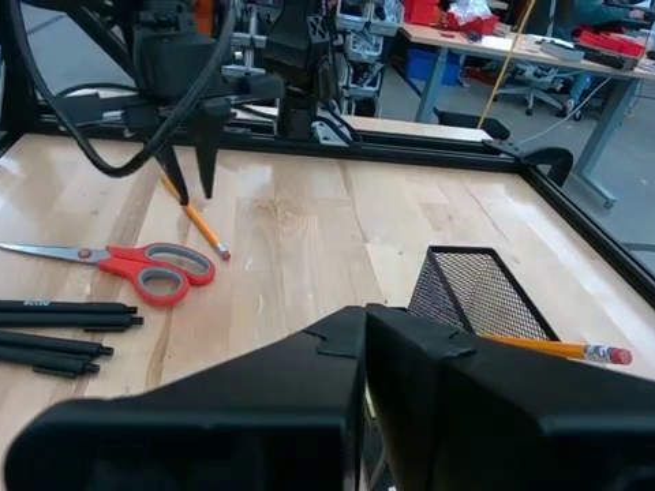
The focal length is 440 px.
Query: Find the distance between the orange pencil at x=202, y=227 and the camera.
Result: Around 458 millimeters
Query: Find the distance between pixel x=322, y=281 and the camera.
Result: Around 428 millimeters
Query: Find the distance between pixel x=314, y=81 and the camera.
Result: Around 582 millimeters
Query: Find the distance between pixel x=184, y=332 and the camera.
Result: Around 351 millimeters
